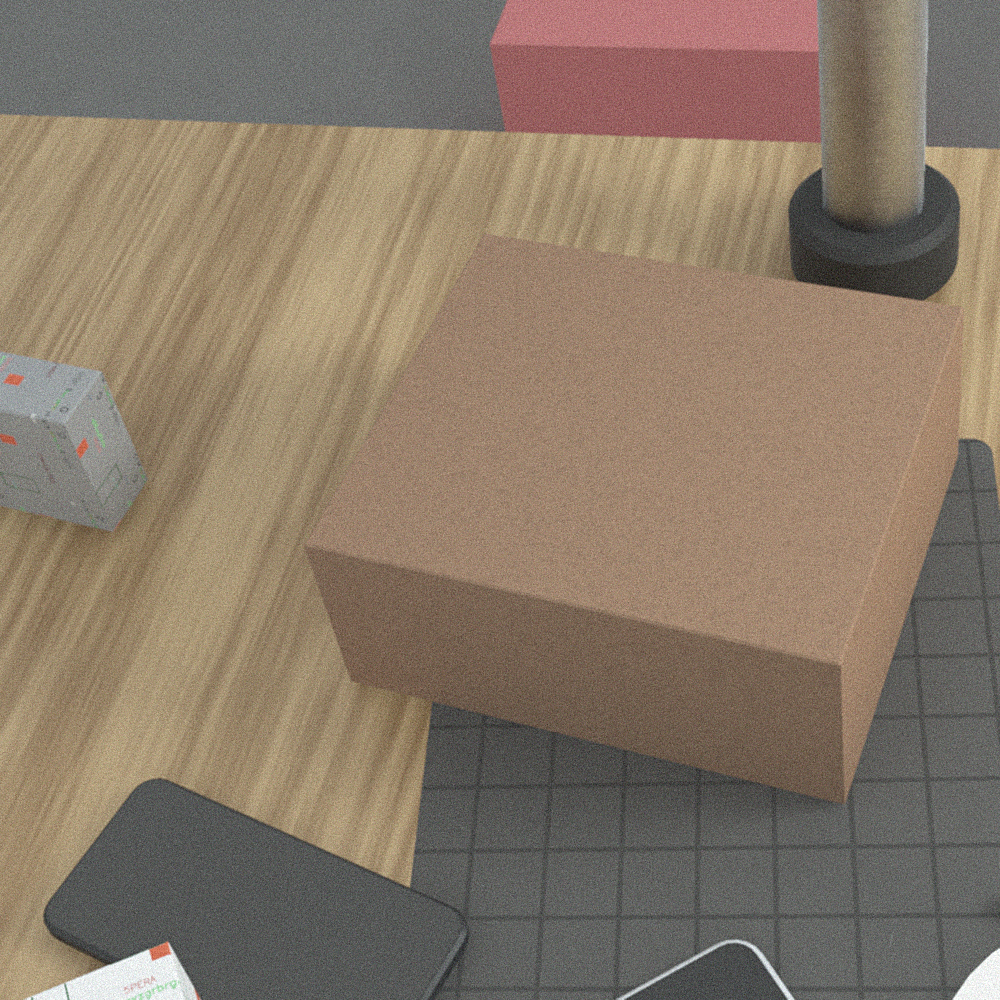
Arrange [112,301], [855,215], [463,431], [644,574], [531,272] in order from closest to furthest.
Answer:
[644,574] < [463,431] < [531,272] < [855,215] < [112,301]

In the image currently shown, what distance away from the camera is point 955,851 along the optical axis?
2.145ft

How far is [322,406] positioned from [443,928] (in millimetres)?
272

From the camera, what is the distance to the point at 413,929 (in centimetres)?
65.5

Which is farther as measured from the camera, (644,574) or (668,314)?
(668,314)

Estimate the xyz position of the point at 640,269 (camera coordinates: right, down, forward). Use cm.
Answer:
(5.5, -9.0, 74.7)

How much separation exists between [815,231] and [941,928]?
314 millimetres

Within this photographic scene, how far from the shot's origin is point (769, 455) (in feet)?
2.209

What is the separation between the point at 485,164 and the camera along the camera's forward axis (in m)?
0.937

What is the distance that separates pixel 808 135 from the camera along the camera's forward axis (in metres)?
1.958

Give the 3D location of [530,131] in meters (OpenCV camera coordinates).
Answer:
(0.032, -0.391, 2.041)

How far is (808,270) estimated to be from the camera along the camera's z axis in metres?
0.828

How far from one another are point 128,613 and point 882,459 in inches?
12.25

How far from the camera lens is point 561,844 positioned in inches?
26.71

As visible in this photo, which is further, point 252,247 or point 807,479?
point 252,247

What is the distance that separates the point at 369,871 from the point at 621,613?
0.132 metres

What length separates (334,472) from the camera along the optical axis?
0.815 meters
